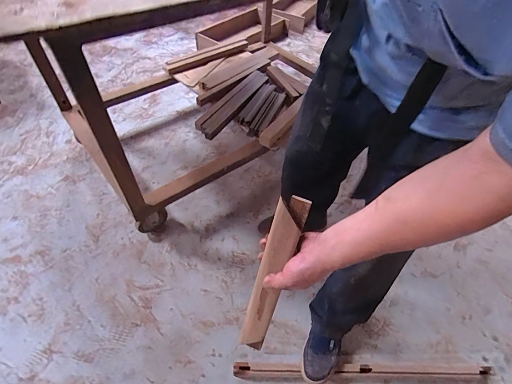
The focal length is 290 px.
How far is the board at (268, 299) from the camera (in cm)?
50.3
